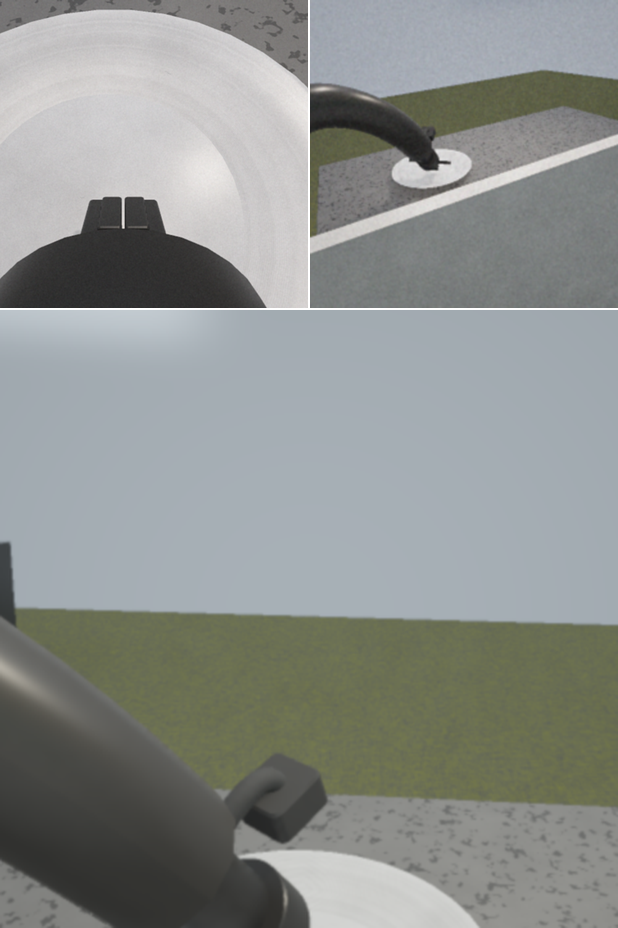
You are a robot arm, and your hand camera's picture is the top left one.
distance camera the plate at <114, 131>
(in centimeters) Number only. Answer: 14.6
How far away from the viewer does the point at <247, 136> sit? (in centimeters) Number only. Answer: 14.6
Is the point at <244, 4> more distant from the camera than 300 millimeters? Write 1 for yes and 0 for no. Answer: 0
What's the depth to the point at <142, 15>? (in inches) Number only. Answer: 6.3
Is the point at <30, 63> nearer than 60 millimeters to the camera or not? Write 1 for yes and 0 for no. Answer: 0
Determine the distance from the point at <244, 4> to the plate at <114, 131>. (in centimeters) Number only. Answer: 15.2
